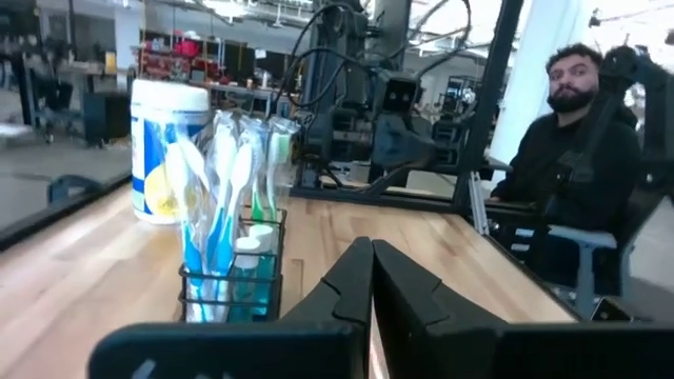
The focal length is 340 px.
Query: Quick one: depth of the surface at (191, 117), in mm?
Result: 477 millimetres
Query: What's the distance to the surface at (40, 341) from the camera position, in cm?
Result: 28.1 centimetres
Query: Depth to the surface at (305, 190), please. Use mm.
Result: 696 millimetres
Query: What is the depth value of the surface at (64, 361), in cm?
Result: 26.9 centimetres
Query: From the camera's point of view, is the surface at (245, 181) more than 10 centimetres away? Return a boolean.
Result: true
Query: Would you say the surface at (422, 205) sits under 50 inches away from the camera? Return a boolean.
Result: true
